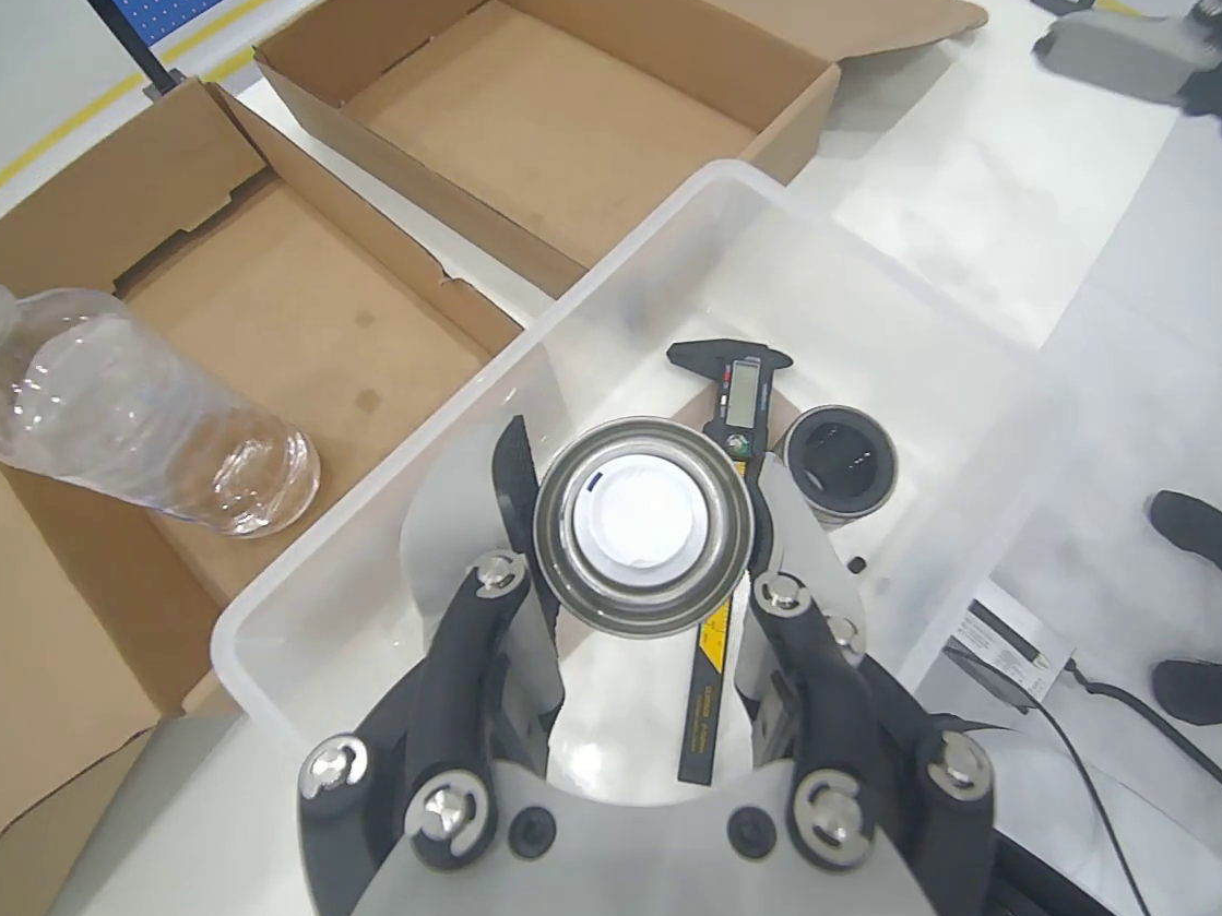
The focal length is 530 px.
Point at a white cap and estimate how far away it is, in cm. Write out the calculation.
Location: (639, 513)
Opposite edges: (573, 520), (708, 520)
Apparent size = 708 - 573 = 135 px
Actual size: about 2.8 cm
Depth = focal length * actual size / apparent size = 530 * 2.8 / 135 = 11.0 cm
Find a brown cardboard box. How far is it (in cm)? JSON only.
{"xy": [552, 57], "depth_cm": 40.5}
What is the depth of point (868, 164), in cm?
37.2
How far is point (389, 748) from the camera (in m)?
0.075
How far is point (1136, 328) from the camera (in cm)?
115.9
